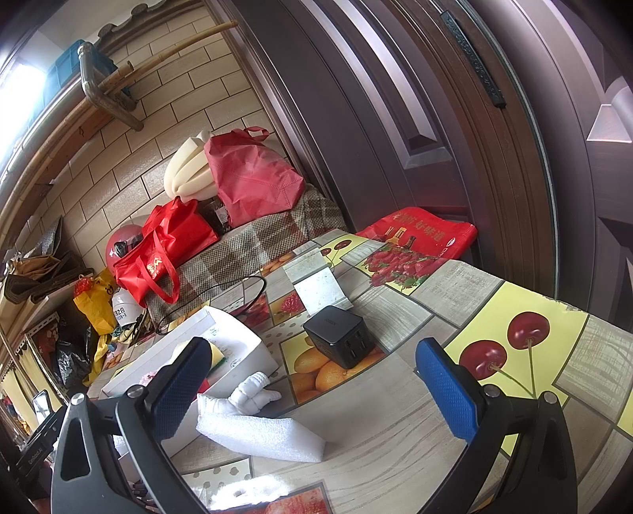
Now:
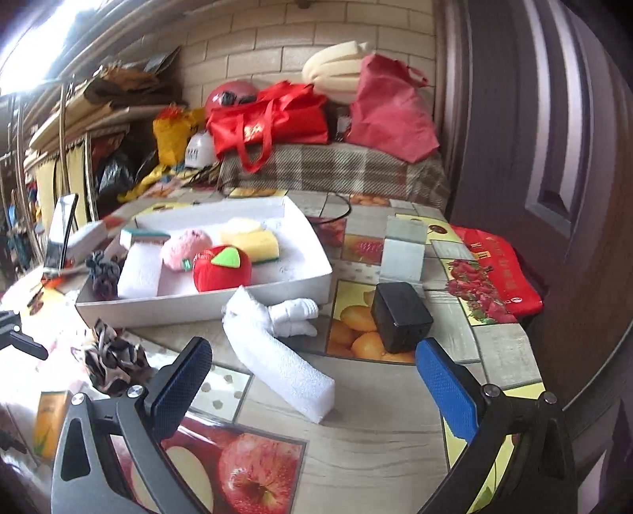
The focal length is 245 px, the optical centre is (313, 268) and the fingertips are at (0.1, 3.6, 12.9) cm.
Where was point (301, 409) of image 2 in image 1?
[300, 459]
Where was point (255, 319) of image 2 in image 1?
[222, 412]
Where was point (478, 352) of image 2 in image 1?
[427, 310]
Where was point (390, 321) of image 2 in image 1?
[328, 344]
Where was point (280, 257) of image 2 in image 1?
[226, 356]
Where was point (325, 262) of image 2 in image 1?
[253, 338]
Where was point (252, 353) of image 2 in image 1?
[237, 439]
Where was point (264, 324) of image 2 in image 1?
[231, 412]
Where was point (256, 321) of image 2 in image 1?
[224, 413]
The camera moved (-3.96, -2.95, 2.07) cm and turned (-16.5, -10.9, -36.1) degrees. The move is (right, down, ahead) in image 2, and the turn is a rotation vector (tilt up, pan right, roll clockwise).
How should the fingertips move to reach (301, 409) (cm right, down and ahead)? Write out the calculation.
Match in image 1: (300, 459)
Lens distortion: too large to triangulate
Estimated depth: about 14.6 cm
Right of the camera: about -0.9 cm
Down from the camera: about 9.6 cm
Offset = (right, down, depth) - fingertips = (-0.9, 9.6, 14.6) - (0.1, 3.6, 12.9) = (-1.0, 6.0, 1.7) cm
Would the fingertips close on that exact spot? no
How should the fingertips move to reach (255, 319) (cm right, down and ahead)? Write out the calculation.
Match in image 1: (222, 412)
Lens distortion: too large to triangulate
Estimated depth: about 19.2 cm
Right of the camera: about -4.7 cm
Down from the camera: about 4.1 cm
Offset = (right, down, depth) - fingertips = (-4.7, 4.1, 19.2) - (0.1, 3.6, 12.9) = (-4.8, 0.5, 6.3) cm
Would the fingertips close on that exact spot? no
